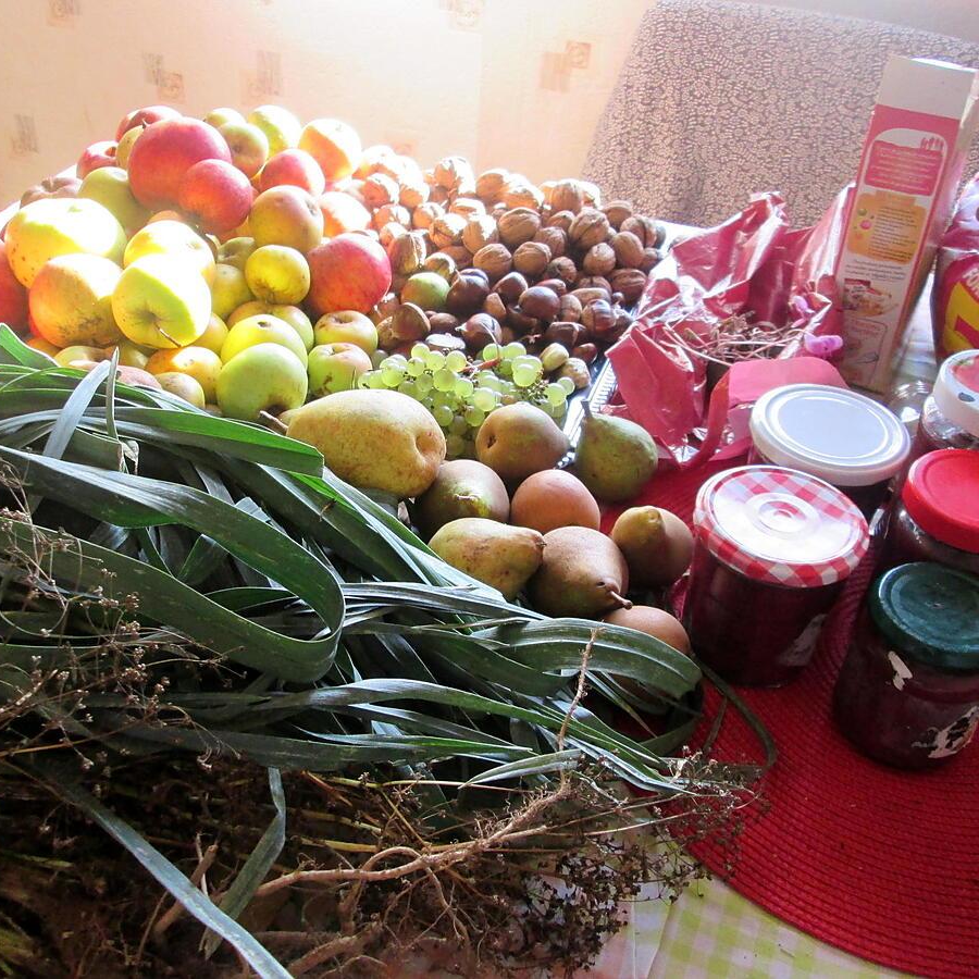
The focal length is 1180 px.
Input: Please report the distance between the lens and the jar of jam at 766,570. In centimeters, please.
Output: The depth of the jar of jam at 766,570 is 53.7 centimetres.
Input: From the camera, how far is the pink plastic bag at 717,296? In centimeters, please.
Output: The camera depth at the pink plastic bag at 717,296 is 80.6 centimetres.
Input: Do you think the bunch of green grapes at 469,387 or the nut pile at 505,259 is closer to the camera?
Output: Of the two, the bunch of green grapes at 469,387 and the nut pile at 505,259, the one nearest the camera is the bunch of green grapes.
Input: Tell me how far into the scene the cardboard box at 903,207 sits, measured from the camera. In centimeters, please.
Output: The range from the camera to the cardboard box at 903,207 is 69.7 centimetres.
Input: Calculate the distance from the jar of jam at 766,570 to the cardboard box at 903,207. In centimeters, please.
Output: The distance of the jar of jam at 766,570 from the cardboard box at 903,207 is about 28.6 centimetres.
